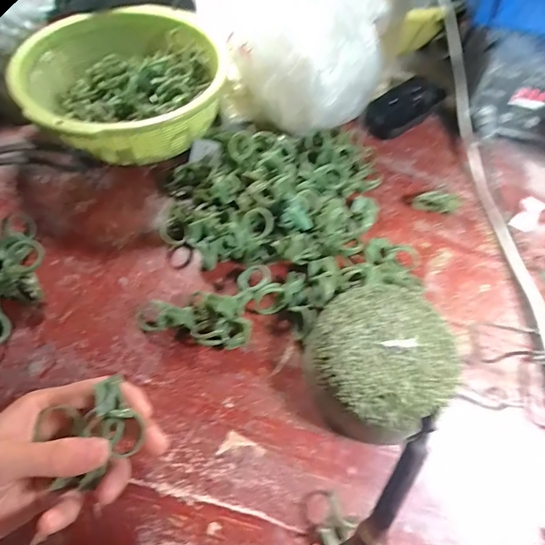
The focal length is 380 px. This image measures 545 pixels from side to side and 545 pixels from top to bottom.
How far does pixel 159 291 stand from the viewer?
33.2 centimetres

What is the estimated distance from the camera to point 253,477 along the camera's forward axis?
264 mm

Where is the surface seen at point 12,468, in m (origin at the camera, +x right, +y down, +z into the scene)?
(-0.129, 0.098, 0.202)

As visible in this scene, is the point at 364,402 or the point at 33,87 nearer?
the point at 364,402

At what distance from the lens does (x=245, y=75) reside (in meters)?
0.392

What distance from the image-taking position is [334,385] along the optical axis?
0.833 ft

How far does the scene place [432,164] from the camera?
16.37 inches

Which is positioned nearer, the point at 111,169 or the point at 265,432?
the point at 265,432

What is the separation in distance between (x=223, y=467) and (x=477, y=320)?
235mm

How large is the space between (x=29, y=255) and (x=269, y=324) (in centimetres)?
21.9

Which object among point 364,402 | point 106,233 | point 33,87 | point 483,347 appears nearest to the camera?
point 364,402

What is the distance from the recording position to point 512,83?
1.235 feet

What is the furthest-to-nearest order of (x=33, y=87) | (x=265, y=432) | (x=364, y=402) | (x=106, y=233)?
(x=33, y=87), (x=106, y=233), (x=265, y=432), (x=364, y=402)

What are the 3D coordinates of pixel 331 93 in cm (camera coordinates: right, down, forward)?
(5.7, -17.1, 35.5)

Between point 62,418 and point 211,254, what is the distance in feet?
0.520

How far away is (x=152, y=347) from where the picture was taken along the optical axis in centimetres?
30.8

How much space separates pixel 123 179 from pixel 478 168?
374 mm

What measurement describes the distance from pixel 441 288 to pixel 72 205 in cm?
35.5

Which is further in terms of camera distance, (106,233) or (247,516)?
(106,233)

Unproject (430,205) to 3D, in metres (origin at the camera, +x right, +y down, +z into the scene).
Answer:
(0.162, -0.069, 0.378)

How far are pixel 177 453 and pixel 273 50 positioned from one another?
34.5 centimetres

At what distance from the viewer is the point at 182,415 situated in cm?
28.3

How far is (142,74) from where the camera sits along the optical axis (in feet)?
1.240
